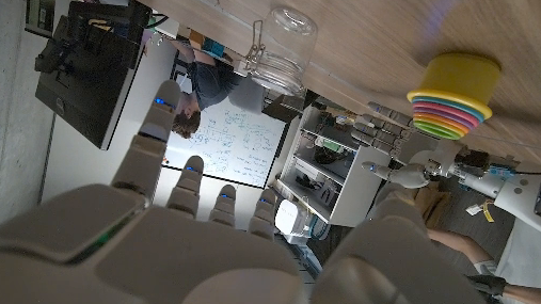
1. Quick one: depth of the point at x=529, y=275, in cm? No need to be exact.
Roughly 105 cm
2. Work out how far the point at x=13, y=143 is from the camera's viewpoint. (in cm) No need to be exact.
Roughly 137 cm
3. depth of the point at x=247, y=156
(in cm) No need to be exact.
Roughly 246 cm
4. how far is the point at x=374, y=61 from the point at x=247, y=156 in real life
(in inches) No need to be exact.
Roughly 83 in
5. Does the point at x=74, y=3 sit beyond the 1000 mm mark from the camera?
No
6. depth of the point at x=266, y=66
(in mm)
Roughly 325 mm
